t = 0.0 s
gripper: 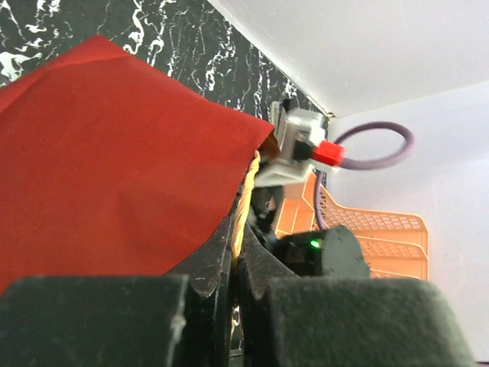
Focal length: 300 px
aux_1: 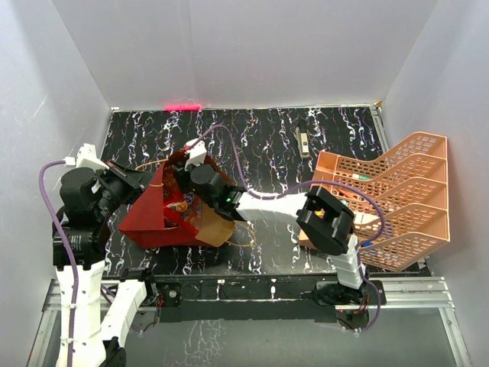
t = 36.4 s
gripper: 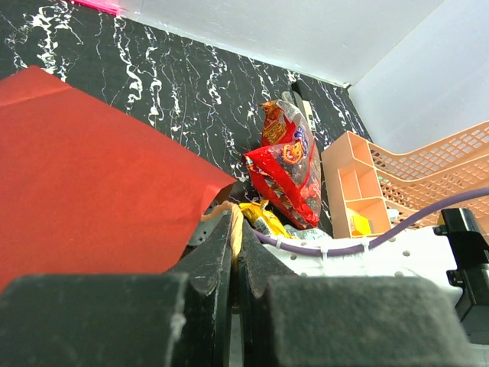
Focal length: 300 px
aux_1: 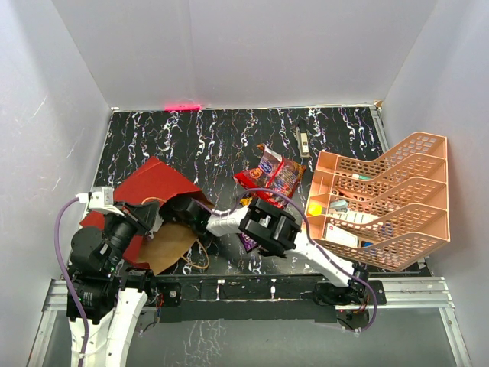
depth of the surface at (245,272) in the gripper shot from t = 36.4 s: 8 cm
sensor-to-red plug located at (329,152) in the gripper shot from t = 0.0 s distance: 21 cm
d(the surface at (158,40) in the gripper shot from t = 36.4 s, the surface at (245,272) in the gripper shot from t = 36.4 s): 67 cm
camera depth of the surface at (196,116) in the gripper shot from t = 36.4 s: 58 cm
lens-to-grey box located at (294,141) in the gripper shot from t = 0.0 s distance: 22 cm
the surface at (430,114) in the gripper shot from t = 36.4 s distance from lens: 82 cm
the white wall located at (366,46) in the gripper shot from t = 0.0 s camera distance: 76 cm
